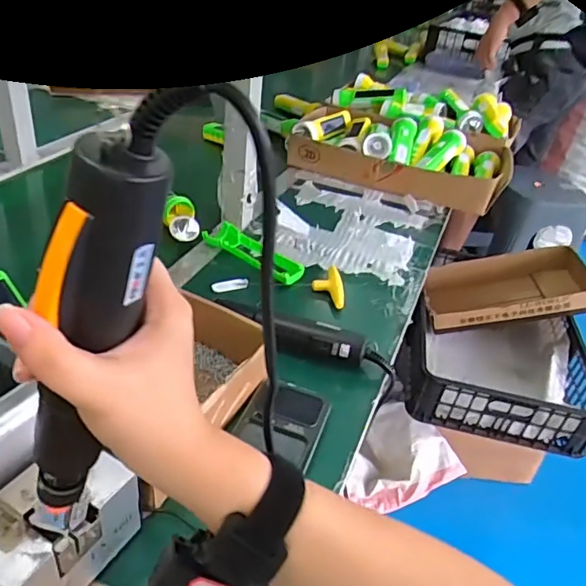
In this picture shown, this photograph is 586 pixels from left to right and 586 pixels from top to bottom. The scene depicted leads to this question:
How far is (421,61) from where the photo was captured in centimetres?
202.6

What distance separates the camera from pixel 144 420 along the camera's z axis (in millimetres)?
243

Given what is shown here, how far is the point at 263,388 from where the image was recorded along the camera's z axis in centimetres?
58.6

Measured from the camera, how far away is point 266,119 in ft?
4.128

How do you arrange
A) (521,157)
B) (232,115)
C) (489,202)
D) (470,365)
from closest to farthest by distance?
(232,115) < (489,202) < (470,365) < (521,157)

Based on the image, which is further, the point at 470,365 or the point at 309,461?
the point at 470,365

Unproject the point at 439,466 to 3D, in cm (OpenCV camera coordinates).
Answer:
(34.1, 40.3, 126.1)

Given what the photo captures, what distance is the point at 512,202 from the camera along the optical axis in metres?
1.656

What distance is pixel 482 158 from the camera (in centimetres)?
109.8

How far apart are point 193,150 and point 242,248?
488 mm

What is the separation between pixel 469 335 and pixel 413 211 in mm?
472

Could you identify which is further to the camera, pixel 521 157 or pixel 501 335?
pixel 521 157

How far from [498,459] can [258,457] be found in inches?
61.86

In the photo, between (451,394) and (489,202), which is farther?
(451,394)

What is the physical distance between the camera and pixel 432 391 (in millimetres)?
1129

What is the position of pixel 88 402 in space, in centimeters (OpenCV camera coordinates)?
(-8.6, 4.6, 22.9)

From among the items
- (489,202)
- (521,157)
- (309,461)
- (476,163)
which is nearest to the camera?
(309,461)

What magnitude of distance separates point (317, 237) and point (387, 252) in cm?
11.2

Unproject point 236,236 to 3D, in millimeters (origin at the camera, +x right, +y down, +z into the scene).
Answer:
(-85, -85, 823)

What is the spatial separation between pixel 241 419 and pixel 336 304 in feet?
0.780

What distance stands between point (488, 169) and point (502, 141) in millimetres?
109

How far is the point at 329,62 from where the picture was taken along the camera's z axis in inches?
92.03

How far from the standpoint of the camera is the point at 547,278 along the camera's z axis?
1.424 metres
